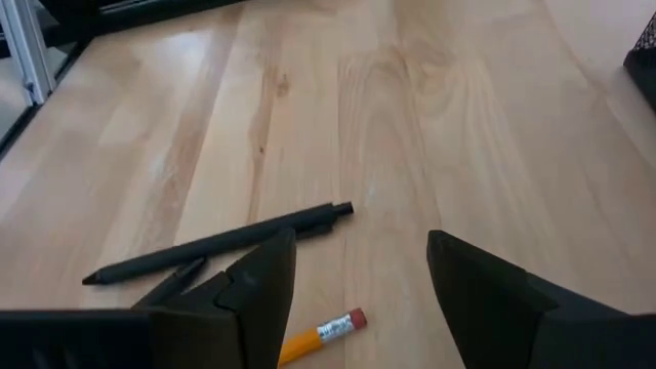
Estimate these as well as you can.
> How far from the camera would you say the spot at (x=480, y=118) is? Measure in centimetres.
18.4 cm.
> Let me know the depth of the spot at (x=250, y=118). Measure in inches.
8.9 in.
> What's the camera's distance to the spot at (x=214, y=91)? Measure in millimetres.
254 mm.
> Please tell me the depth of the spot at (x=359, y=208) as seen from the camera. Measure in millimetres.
168 mm.
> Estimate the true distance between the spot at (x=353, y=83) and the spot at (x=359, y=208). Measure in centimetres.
9.8 cm.
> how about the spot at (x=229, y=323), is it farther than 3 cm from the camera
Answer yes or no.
Yes.
